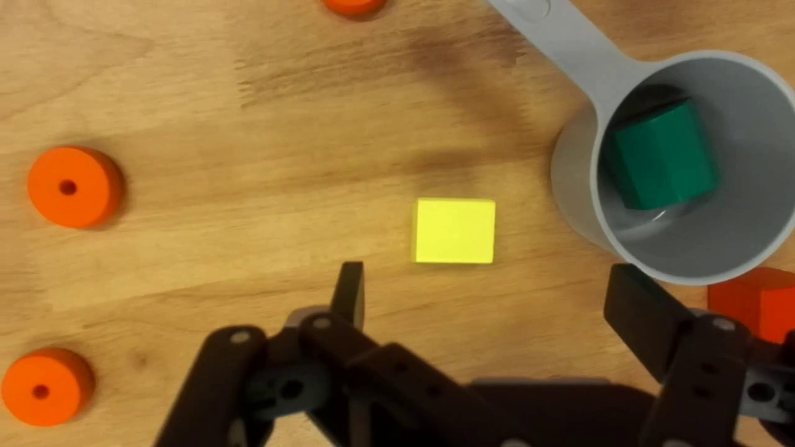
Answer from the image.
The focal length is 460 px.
Sliding the yellow block @ (454,221) straight sideways in the image until it meets the green block @ (658,154), which direction would it travel: left or right? Format: JSON
Answer: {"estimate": "right"}
From the camera's view, does putting your hand on the left side of the yellow block @ (454,221) and pushing move the yellow block @ (454,221) toward the cup? Format: JSON
Answer: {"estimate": "yes"}
To push the red block @ (752,298) off the nearer of the photo's left and right edges, which side of it do I poke, left or right? Format: JSON
Answer: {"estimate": "left"}
